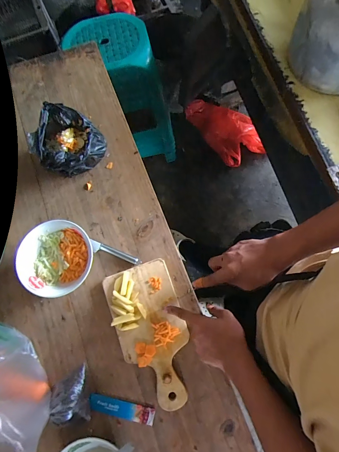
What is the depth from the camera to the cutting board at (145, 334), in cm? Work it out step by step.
Opposite edges: (132, 267), (176, 410)
True size across the line of sight: about 30.6 cm
Size in the image = sqrt((176 - 132)^2 + (410 - 267)^2) = 150 px
Focal length: about 270 px
Depth = focal length * true size / size in the image = 270 * 30.6 / 150 = 55.1 cm
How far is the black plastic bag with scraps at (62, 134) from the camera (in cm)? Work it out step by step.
Opposite edges: (38, 122), (104, 156)
True size across the line of sight: about 17.6 cm
Size in the image = sqrt((104 - 38)^2 + (156 - 122)^2) = 74 px
Depth = focal length * true size / size in the image = 270 * 17.6 / 74 = 64.2 cm
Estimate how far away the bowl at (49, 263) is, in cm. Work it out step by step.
Opposite edges: (14, 258), (93, 258)
True size across the line of sight: about 17.1 cm
Size in the image = 93 - 14 = 79 px
Depth = focal length * true size / size in the image = 270 * 17.1 / 79 = 58.4 cm
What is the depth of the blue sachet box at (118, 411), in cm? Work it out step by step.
Opposite edges: (89, 401), (154, 417)
True size across the line of sight: about 13.4 cm
Size in the image = sqrt((154 - 89)^2 + (417 - 401)^2) = 67 px
Depth = focal length * true size / size in the image = 270 * 13.4 / 67 = 54.0 cm
